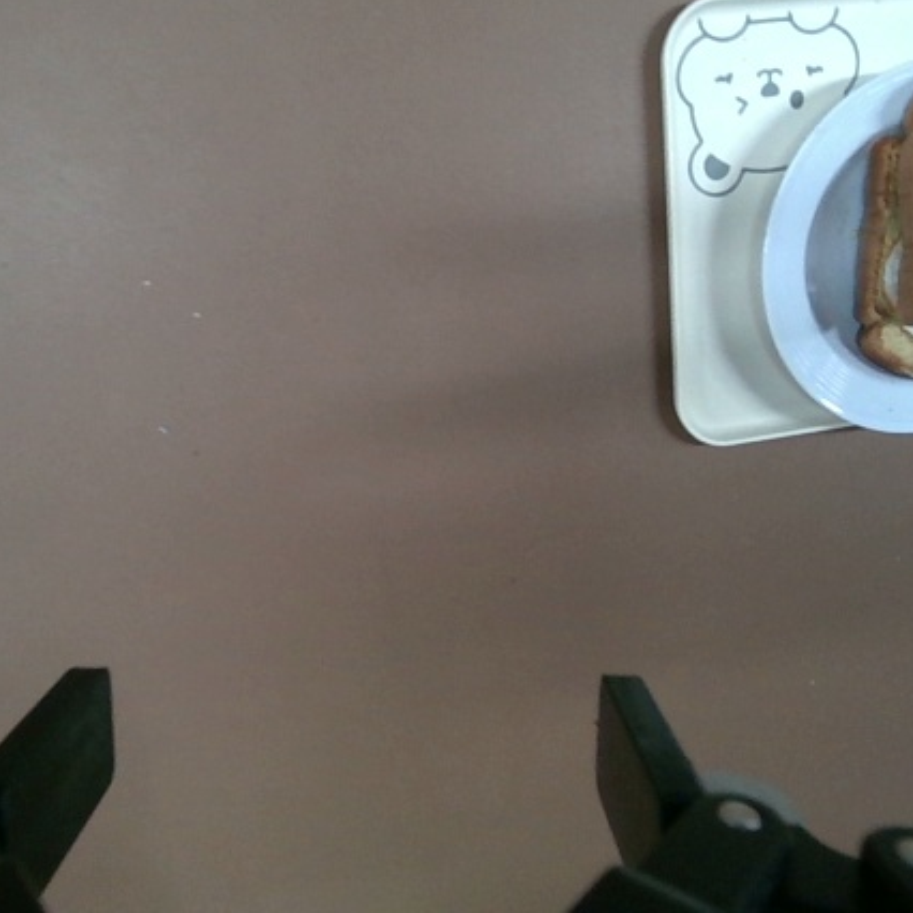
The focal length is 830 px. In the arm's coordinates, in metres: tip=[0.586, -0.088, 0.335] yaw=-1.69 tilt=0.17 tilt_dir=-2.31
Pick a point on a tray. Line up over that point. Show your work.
Tray: pixel (725, 376)
Going straight down, the gripper lands at: (315, 410)
Gap right in the picture ~ 0.258 m
Gap up in the picture ~ 0.012 m
Picture right, in the arm's axes = (cos(yaw), sin(yaw)) = (cos(-1.69), sin(-1.69)) = (-0.119, -0.993)
Picture up, in the arm's axes = (-sin(yaw), cos(yaw)) = (0.993, -0.119)
Move = gap right * picture right + gap up * picture up = 0.258 * (-0.119, -0.993) + 0.012 * (0.993, -0.119) = (-0.019, -0.258) m
Target = tip + move = (0.586, -0.088) + (-0.019, -0.258) = (0.567, -0.346) m
Length of the move = sqrt((-0.019)**2 + (-0.258)**2) = 0.259 m
Lined up before the move (within 0.02 m)? 0.259 >= 0.02, so no
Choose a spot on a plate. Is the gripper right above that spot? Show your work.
Plate: pixel (813, 292)
Going straight down, the gripper lands at: (315, 410)
Gap right in the picture ~ 0.306 m
Gap up in the picture ~ 0.064 m
Picture right, in the arm's axes = (cos(yaw), sin(yaw)) = (cos(-1.69), sin(-1.69)) = (-0.119, -0.993)
Picture up, in the arm's axes = (-sin(yaw), cos(yaw)) = (0.993, -0.119)
Move = gap right * picture right + gap up * picture up = 0.306 * (-0.119, -0.993) + 0.064 * (0.993, -0.119) = (0.027, -0.311) m
Target = tip + move = (0.586, -0.088) + (0.027, -0.311) = (0.613, -0.399) m
Length of the move = sqrt(0.027**2 + (-0.311)**2) = 0.312 m
Lined up (within 0.02 m)? 0.312 >= 0.02, so no
